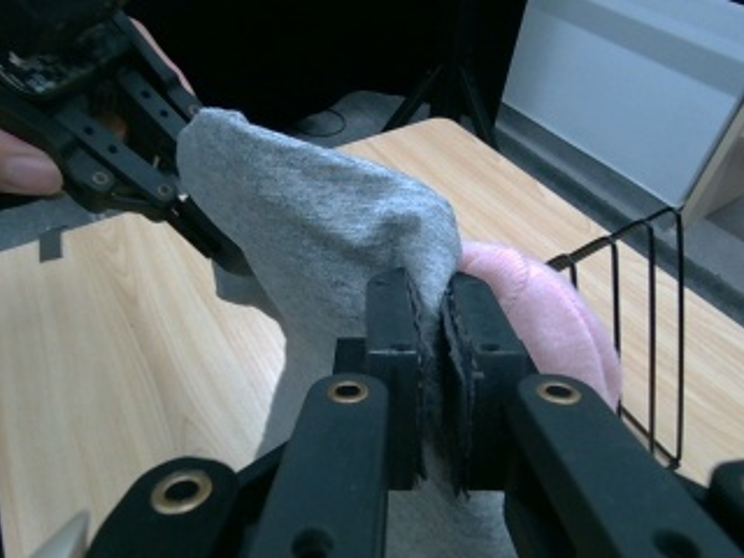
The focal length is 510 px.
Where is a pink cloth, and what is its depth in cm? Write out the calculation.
Pixel: (556, 326)
Opposite edges: (490, 245), (616, 404)
Span in pixels = √((616 - 490)² + (404 - 245)²) = 203 px
Physical span ≈ 10.3 cm
Distance = focal length × physical span / span in pixels = 510 × 10.3 / 203 = 25.9 cm
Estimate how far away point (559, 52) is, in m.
1.569
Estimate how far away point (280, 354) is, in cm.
43.4
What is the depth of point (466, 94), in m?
1.580
